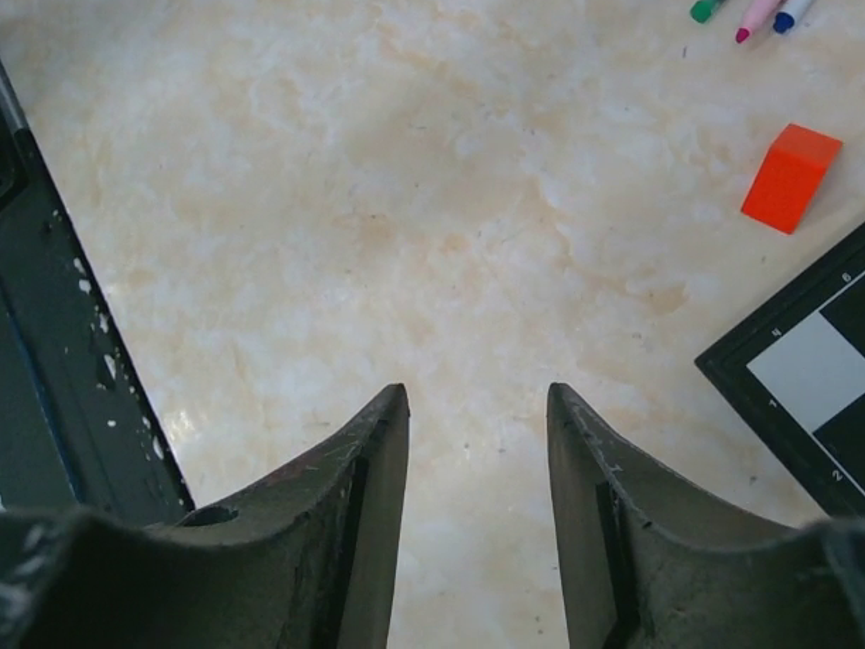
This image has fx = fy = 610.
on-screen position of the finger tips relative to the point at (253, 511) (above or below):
above
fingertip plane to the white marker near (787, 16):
8.2in
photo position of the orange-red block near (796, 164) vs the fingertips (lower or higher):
higher
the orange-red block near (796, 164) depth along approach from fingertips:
5.3in
